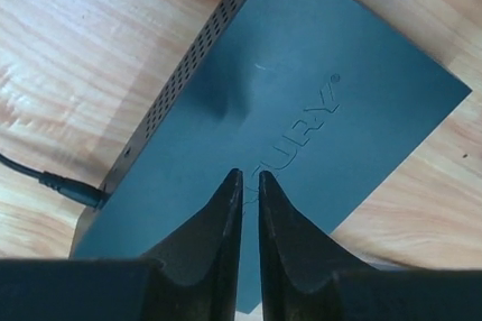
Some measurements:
Is the black power lead still farther away than 30 mm along the line the tool tip is pointing?
Options: Yes | No
Answer: No
Sideways distance, fingertips to the black power lead?
Options: 71 mm to the right | 71 mm to the left
Answer: 71 mm to the left
